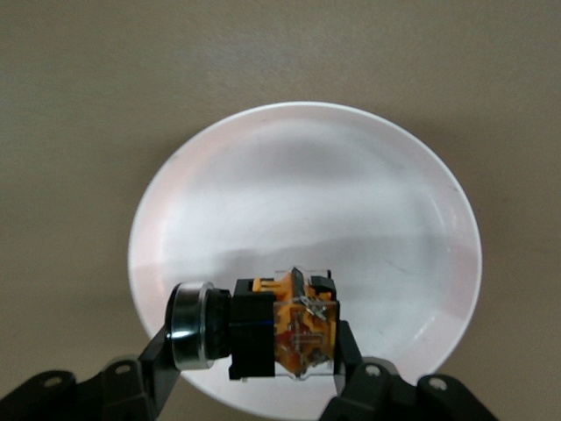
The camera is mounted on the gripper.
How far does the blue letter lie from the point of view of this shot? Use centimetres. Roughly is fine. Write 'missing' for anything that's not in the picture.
missing
Quick one: depth of the spot at pixel (468, 396)? Use centimetres. Roughly is fine.
10 cm.
Find the orange switch and give the pixel. Write 'missing' for anything that's not in the picture.
(286, 336)
please estimate depth for the spot at pixel (239, 394)
Use centimetres. Roughly is fine.
21 cm.
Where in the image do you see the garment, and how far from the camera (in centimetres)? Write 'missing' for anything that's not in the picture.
missing
